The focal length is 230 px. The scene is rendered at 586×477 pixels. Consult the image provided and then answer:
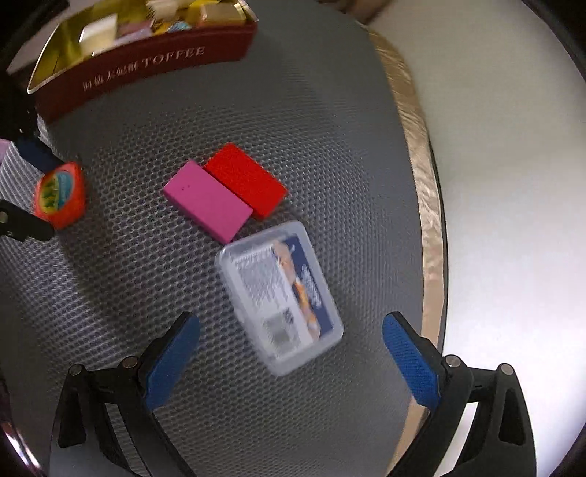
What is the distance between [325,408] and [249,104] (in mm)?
311

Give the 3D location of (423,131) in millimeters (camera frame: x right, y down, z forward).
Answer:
(224, -202, 303)

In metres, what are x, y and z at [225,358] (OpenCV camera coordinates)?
(-0.053, 0.085, 0.156)

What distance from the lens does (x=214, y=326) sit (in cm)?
15.7

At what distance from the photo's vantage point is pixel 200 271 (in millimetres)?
157

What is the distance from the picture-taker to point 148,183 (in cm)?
14.4

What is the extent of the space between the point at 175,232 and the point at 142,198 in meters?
0.04

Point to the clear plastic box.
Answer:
(280,294)

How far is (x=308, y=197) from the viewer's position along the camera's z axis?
7.85 inches

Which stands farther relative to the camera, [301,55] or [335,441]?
[301,55]

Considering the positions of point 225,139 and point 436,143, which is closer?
point 225,139

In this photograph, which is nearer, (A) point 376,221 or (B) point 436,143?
(A) point 376,221

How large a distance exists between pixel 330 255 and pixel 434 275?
17.6 cm

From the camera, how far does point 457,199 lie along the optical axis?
0.28m

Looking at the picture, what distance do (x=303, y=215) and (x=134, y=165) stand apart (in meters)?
0.15

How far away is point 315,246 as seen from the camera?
0.647 feet

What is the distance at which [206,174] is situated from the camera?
14.9cm

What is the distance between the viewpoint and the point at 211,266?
0.16 metres
